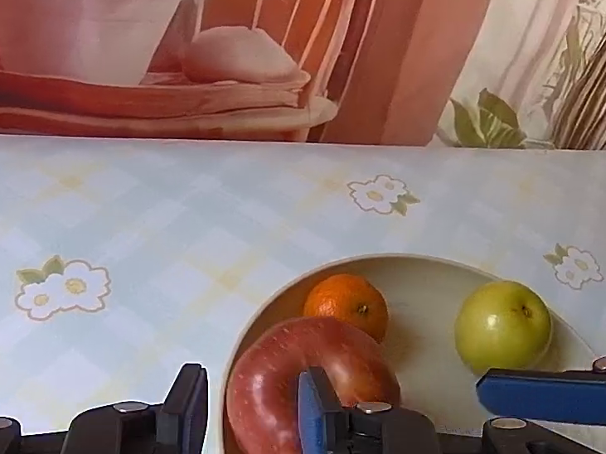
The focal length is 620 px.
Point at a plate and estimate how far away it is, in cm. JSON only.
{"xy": [424, 292], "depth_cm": 30.2}
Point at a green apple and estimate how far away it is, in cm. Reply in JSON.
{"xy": [502, 325], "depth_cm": 26.2}
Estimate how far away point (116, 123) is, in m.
0.474
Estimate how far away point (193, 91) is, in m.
0.469
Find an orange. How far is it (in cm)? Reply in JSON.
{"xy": [351, 299], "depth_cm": 26.4}
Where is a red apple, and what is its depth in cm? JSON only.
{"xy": [263, 381], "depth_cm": 20.5}
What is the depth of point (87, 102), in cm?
45.8
